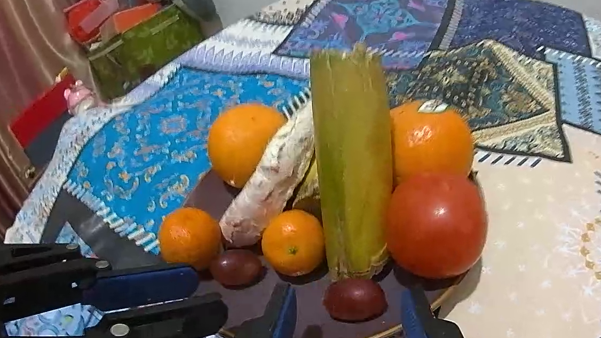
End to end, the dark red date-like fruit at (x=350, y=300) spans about 0.029 metres.
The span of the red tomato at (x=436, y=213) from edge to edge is 0.045 metres.
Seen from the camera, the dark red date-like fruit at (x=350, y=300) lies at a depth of 0.146 metres.
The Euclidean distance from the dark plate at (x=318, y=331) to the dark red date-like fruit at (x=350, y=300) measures 0.022 metres.
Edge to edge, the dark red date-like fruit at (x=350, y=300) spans 0.020 metres.
